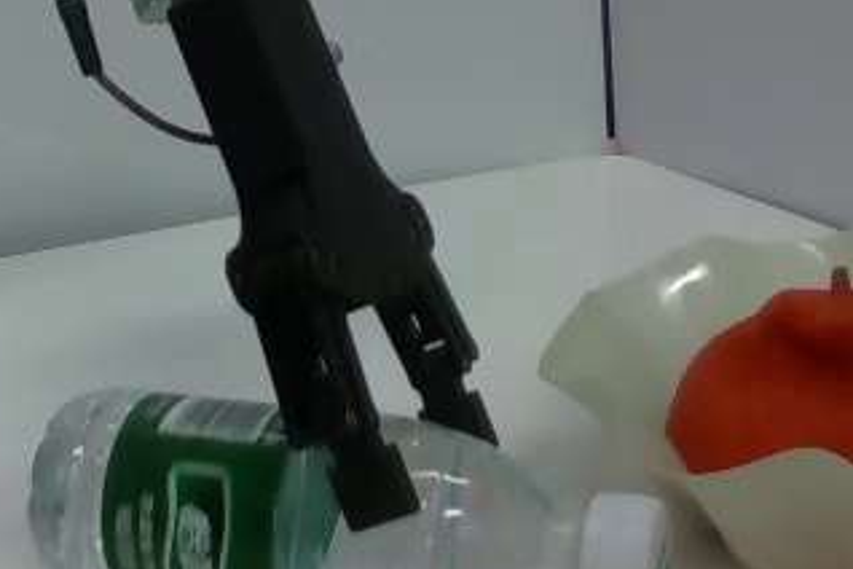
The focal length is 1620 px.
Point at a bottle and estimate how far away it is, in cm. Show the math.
Pixel: (170, 500)
Edges: (33, 495), (670, 564)
Size in pixels = √((670 − 33)² + (564 − 495)²) = 641 px
Physical size ≈ 18.2 cm
Distance = focal length × physical size / size in pixels = 1620 × 18.2 / 641 = 46.0 cm
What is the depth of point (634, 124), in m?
0.930
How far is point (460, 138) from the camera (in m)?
0.931
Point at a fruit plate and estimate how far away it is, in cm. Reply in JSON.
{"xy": [824, 532], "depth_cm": 41.7}
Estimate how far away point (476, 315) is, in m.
0.703
